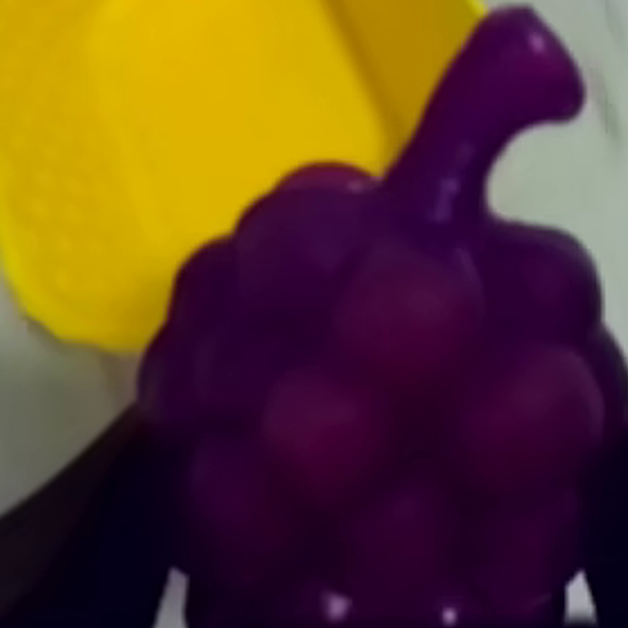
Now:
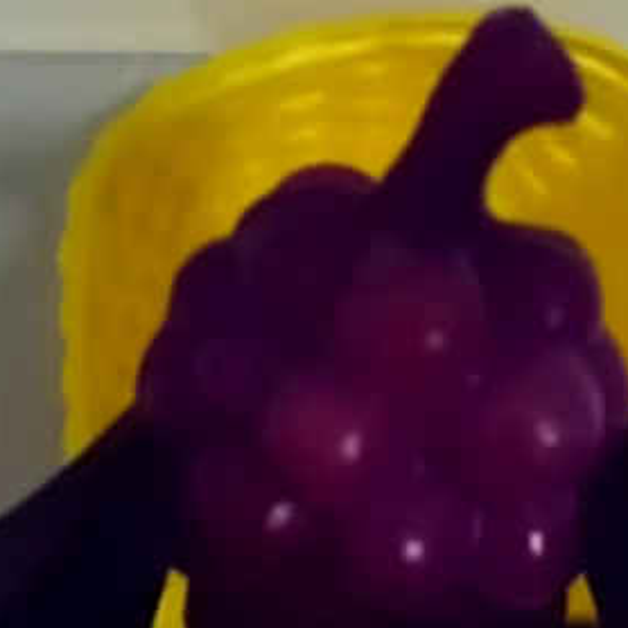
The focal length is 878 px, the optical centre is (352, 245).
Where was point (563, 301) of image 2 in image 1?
on the gripper
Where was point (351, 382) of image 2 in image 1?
on the gripper
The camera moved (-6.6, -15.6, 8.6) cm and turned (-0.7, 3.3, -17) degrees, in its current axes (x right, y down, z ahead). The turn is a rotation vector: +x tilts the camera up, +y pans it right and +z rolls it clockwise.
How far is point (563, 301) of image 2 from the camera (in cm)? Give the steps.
Same point in image 1: it moves with the camera, so can't triangulate
Depth by eye ≈ 10.4 cm
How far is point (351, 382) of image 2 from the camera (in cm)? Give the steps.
Same point in image 1: it moves with the camera, so can't triangulate
Depth by eye ≈ 9.9 cm
